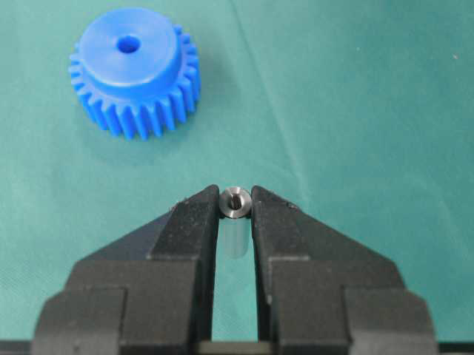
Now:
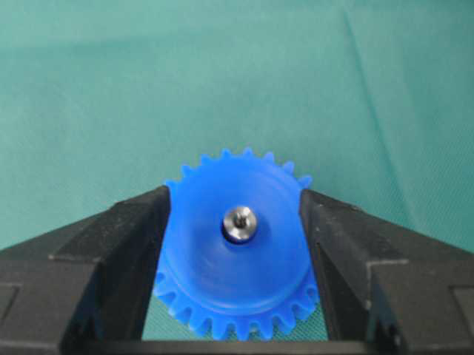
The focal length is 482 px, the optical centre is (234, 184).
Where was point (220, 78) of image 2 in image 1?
out of view
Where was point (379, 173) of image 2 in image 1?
[236, 36]
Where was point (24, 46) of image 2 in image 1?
out of view
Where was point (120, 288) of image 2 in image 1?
on the gripper
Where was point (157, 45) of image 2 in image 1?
out of view
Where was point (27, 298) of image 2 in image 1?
on the gripper
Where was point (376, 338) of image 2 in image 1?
on the gripper
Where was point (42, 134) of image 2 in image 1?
out of view
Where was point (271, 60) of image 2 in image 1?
out of view
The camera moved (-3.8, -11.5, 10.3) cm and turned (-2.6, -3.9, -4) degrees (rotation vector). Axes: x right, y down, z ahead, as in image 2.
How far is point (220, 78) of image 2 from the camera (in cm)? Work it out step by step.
In image 1: out of view, so can't triangulate
Depth by eye ~ 25.6 cm
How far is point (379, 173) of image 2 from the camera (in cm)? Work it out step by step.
In image 1: (236, 36)
Lens distortion: small
Corrected for the turn = (236, 36) rotated by (2.6, 3.9, 4) degrees = (280, 13)
Parallax in y = 13 - 173 = -160 px
Pixels from centre = 13 - 184 = -171 px
Depth = (focal length * move down - pixels from centre * move ahead) / parallax = (482 * (-11.5) - (-171) * 10.3) / (-160) = (-5543 - (-1761.3)) / (-160) = -3781.7 / (-160) = 23.6 cm
